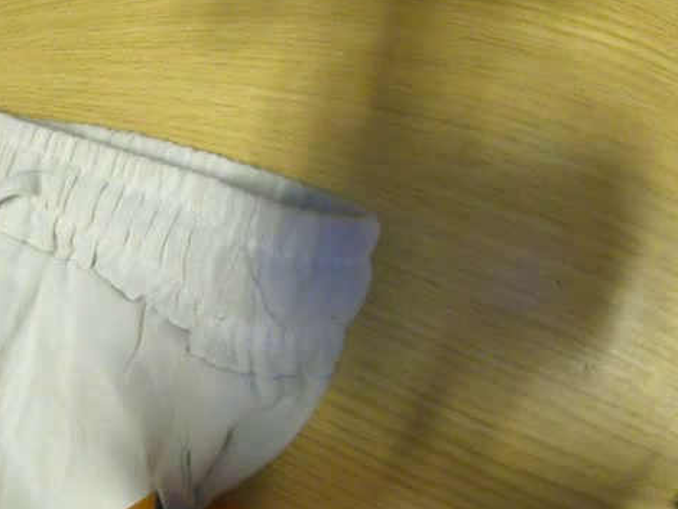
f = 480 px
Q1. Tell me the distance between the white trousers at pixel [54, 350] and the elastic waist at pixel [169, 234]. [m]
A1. about 0.068m

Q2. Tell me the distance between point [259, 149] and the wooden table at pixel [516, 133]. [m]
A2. about 0.073m

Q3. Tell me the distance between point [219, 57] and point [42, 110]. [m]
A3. about 0.090m

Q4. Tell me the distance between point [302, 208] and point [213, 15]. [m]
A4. about 0.090m

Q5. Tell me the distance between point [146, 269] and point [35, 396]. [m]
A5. about 0.079m

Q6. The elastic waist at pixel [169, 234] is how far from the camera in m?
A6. about 0.128m

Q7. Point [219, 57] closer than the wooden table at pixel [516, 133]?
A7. no

